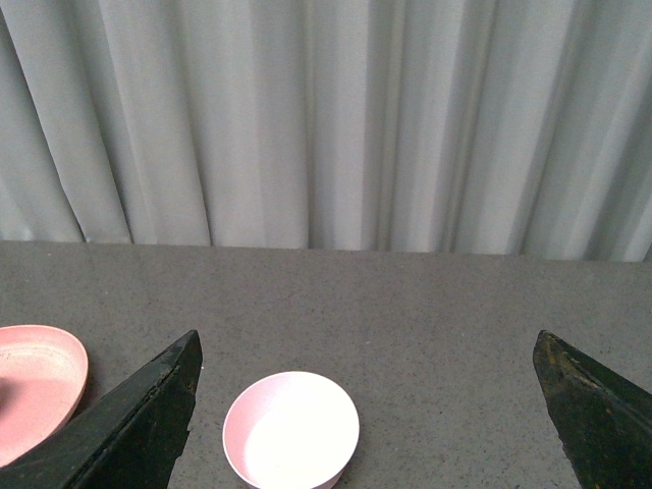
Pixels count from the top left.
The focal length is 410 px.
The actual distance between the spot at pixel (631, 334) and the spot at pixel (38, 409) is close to 718 millimetres.
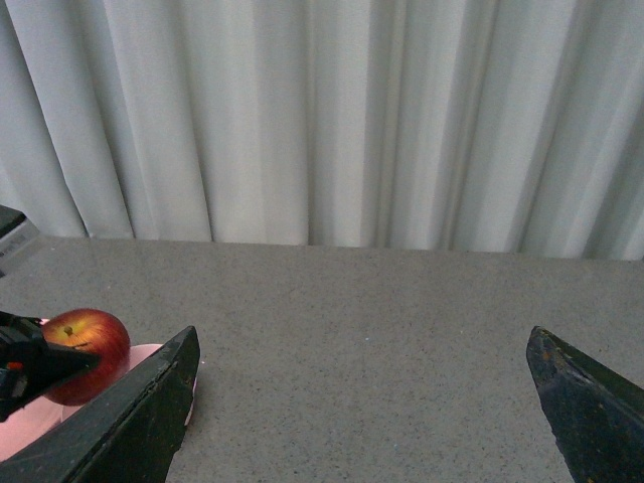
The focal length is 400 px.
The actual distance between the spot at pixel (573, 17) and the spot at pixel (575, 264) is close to 372 millimetres.
